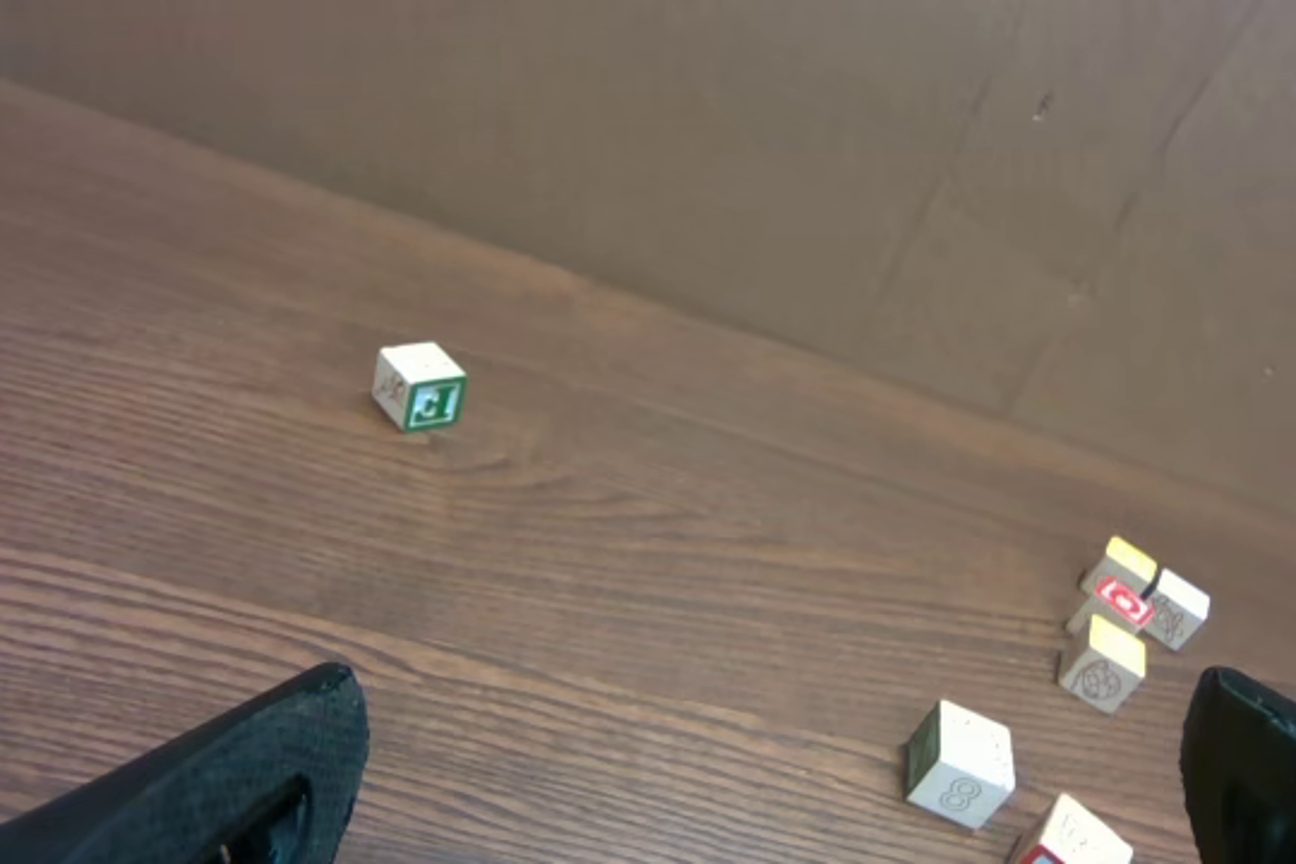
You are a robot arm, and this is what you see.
Is the pale block at pixel (1179,601) narrower than 2 inches or not? Yep
If the pale block at pixel (1179,601) marks the destination, how far should the white block at pixel (1105,651) travel left/right, up/down and forward/back as the camera sees it? 3.0 inches right, 0.4 inches up, 2.8 inches forward
